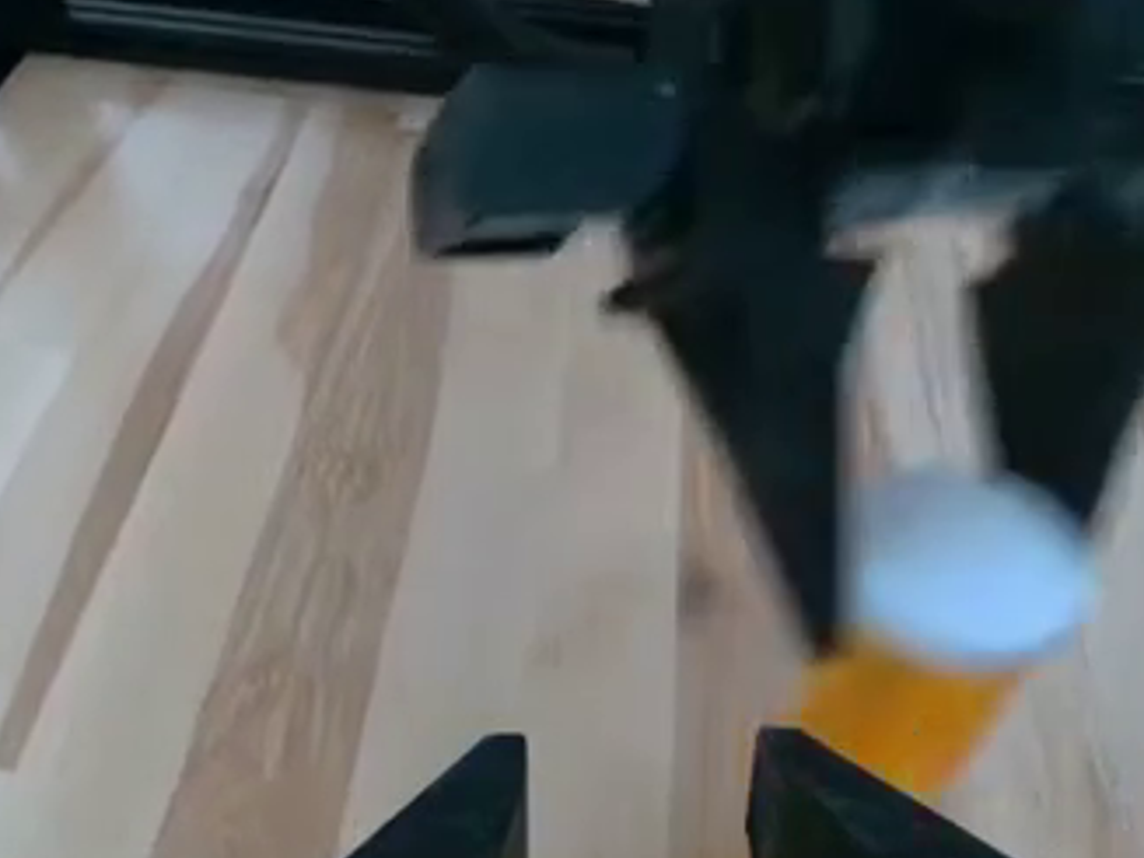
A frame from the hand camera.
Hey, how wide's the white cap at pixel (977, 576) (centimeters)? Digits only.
4.6
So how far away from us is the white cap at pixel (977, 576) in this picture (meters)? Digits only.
0.199
